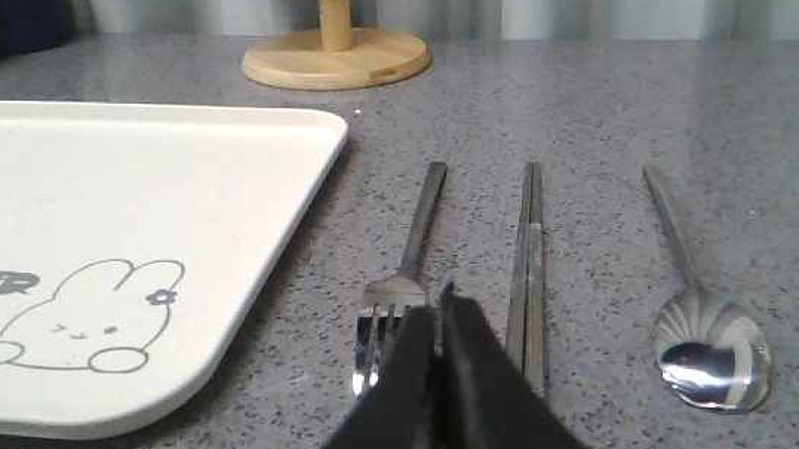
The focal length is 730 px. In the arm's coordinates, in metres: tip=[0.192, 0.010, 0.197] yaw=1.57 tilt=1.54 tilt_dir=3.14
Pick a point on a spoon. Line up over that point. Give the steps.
Spoon: at (712, 353)
Where the gripper would land: below the image
Offset right in the image: about 0.090 m
Offset up in the image: about 0.109 m
Image right, in the arm's axes = (cos(yaw), sin(yaw)) = (cos(1.57), sin(1.57)) = (0.001, 1.000)
Image up, in the arm's axes = (-sin(yaw), cos(yaw)) = (-1.000, 0.001)
Move = offset right * image right + offset up * image up = 0.090 * (0.001, 1.000) + 0.109 * (-1.000, 0.001) = (-0.109, 0.090) m
Target = tip + move = (0.192, 0.010) + (-0.109, 0.090) = (0.083, 0.100) m
Distance to move = sqrt((-0.109)^2 + 0.090^2) = 0.141 m
Lined up to begin with (within 0.02 m)? 0.141 >= 0.02, so no
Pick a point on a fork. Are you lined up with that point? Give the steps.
Fork: at (393, 294)
Where the gripper would land: below the image
Offset right in the image: about -0.019 m
Offset up in the image: about 0.132 m
Image right, in the arm's axes = (cos(yaw), sin(yaw)) = (cos(1.57), sin(1.57)) = (0.001, 1.000)
Image up, in the arm's axes = (-sin(yaw), cos(yaw)) = (-1.000, 0.001)
Move = offset right * image right + offset up * image up = -0.019 * (0.001, 1.000) + 0.132 * (-1.000, 0.001) = (-0.132, -0.019) m
Target = tip + move = (0.192, 0.010) + (-0.132, -0.019) = (0.060, -0.009) m
Distance to move = sqrt((-0.132)^2 + (-0.019)^2) = 0.133 m
Lined up (within 0.02 m)? 0.133 >= 0.02, so no
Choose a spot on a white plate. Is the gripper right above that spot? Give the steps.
White plate: at (126, 230)
Where the gripper would land: below the image
Offset right in the image: about -0.147 m
Offset up in the image: about 0.207 m
Image right, in the arm's axes = (cos(yaw), sin(yaw)) = (cos(1.57), sin(1.57)) = (0.001, 1.000)
Image up, in the arm's axes = (-sin(yaw), cos(yaw)) = (-1.000, 0.001)
Move = offset right * image right + offset up * image up = -0.147 * (0.001, 1.000) + 0.207 * (-1.000, 0.001) = (-0.207, -0.147) m
Target = tip + move = (0.192, 0.010) + (-0.207, -0.147) = (-0.015, -0.137) m
Distance to move = sqrt((-0.207)^2 + (-0.147)^2) = 0.254 m
Lined up (within 0.02 m)? 0.254 >= 0.02, so no
